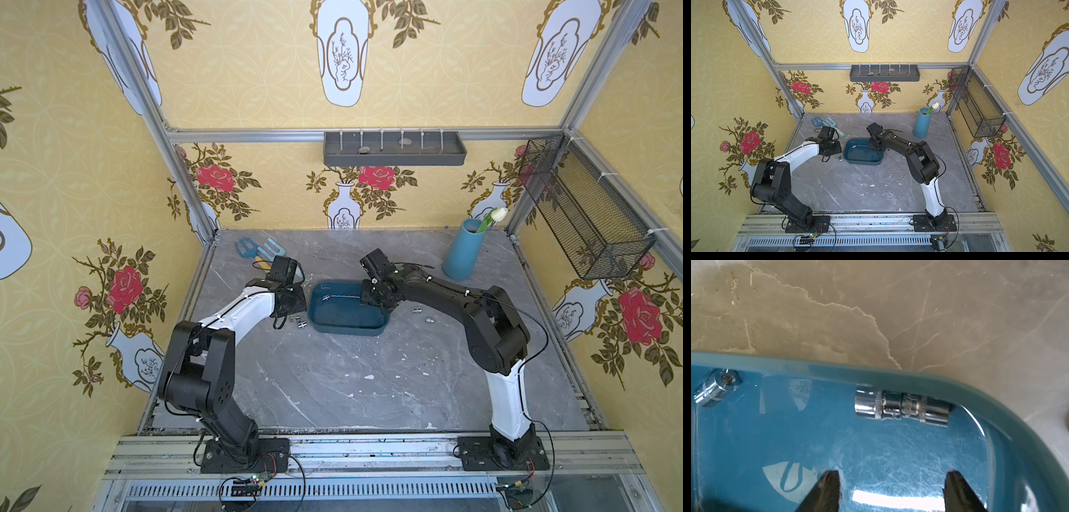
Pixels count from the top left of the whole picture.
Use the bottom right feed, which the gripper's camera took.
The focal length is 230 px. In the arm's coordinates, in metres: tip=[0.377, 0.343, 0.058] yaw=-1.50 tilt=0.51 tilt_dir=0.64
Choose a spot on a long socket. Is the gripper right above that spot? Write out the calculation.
Long socket: at (902, 408)
Where the gripper would land: (907, 439)
Offset right in the picture ~ 0.001 m
Offset up in the picture ~ 0.022 m
Picture right, in the arm's axes = (cos(yaw), sin(yaw)) = (cos(-1.50), sin(-1.50)) = (0.071, -0.997)
Picture up, in the arm's axes = (-sin(yaw), cos(yaw)) = (0.997, 0.071)
Move = offset right * picture right + offset up * picture up = 0.001 * (0.071, -0.997) + 0.022 * (0.997, 0.071) = (0.022, 0.001) m
New position = tip + move = (0.377, 0.343) + (0.022, 0.001) = (0.399, 0.344) m
Length of the move = sqrt(0.022**2 + 0.001**2) = 0.022 m
Lined up (within 0.02 m)? 0.022 >= 0.02, so no
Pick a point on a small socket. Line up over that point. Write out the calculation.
Small socket: at (716, 387)
Where the gripper would land: (907, 439)
Offset right in the picture ~ -0.129 m
Offset up in the picture ~ 0.026 m
Picture right, in the arm's axes = (cos(yaw), sin(yaw)) = (cos(-1.50), sin(-1.50)) = (0.071, -0.997)
Picture up, in the arm's axes = (-sin(yaw), cos(yaw)) = (0.997, 0.071)
Move = offset right * picture right + offset up * picture up = -0.129 * (0.071, -0.997) + 0.026 * (0.997, 0.071) = (0.017, 0.130) m
New position = tip + move = (0.377, 0.343) + (0.017, 0.130) = (0.394, 0.473) m
Length of the move = sqrt(0.017**2 + 0.130**2) = 0.131 m
Lined up before the move (within 0.02 m)? 0.131 >= 0.02, so no
